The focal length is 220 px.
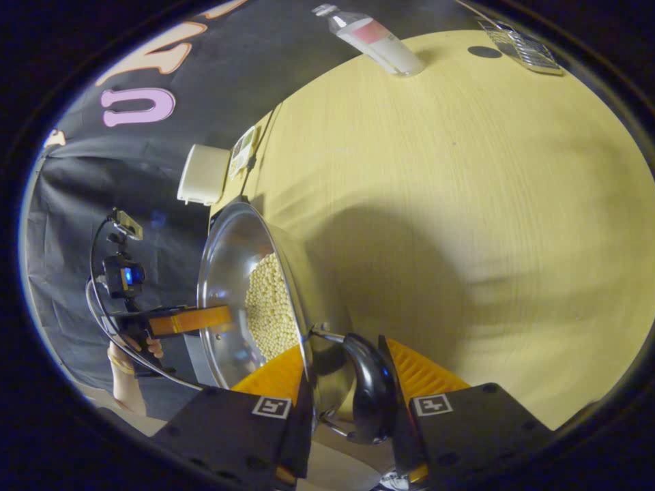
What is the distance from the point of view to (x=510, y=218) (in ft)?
0.360

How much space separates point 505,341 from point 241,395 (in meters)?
0.164

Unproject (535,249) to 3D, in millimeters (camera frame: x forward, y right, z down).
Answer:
(94, 135, 2)

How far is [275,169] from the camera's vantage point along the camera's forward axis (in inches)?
13.83

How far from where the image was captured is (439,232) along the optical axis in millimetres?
151

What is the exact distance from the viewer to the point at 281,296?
0.240 m

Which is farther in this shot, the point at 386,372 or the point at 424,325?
the point at 424,325

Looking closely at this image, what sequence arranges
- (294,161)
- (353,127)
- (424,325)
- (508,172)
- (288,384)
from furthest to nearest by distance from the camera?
(294,161) → (353,127) → (424,325) → (508,172) → (288,384)

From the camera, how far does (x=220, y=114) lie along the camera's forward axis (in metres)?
0.392

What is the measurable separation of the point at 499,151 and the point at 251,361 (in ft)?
1.312

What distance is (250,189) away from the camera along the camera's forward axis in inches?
16.87

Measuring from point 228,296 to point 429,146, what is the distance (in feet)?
1.098

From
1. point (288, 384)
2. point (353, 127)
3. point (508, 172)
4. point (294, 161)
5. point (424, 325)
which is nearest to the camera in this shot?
point (288, 384)

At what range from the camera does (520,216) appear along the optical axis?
10.4cm

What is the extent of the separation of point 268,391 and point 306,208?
9.52 inches

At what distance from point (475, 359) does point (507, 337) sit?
0.032 meters

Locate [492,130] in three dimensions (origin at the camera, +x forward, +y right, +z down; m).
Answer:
(0.113, 0.126, -0.106)

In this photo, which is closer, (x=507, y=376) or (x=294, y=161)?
(x=507, y=376)

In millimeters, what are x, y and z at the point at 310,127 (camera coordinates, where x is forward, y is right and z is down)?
(287, -30, -202)

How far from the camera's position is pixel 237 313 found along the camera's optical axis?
0.298 m

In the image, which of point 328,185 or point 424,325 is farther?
point 328,185

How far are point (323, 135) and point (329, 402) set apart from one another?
32.0 centimetres

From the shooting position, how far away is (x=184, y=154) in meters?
0.498
